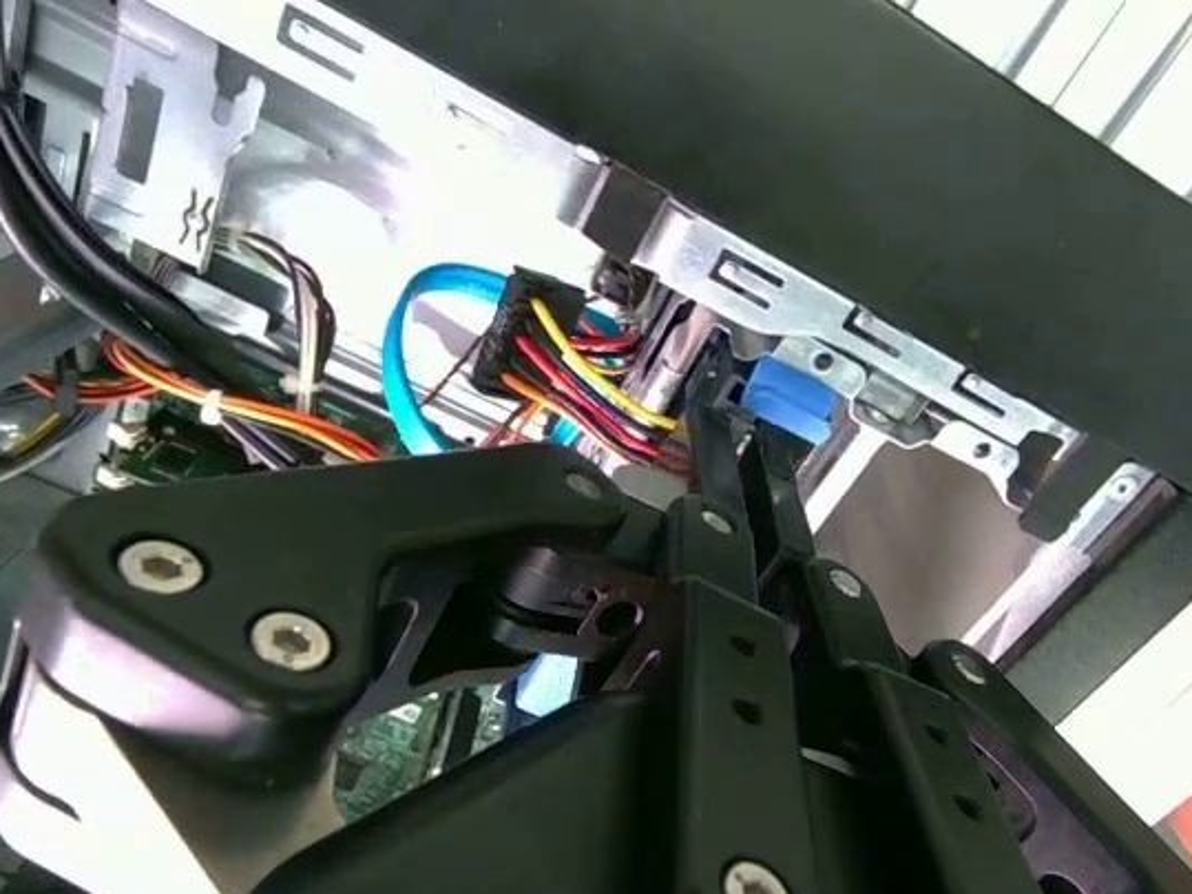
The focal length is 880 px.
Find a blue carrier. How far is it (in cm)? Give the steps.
Position in the image: (788, 410)
Endpoints: (749, 379), (832, 420)
Size in the image = √((832 - 749)² + (420 - 379)²) = 93 px
Real size ≈ 1.7 cm
Depth = focal length · real size / size in the image = 880 · 1.7 / 93 = 16.1 cm
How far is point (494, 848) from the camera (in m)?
0.067
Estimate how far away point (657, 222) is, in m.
0.132
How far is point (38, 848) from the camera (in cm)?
8.0
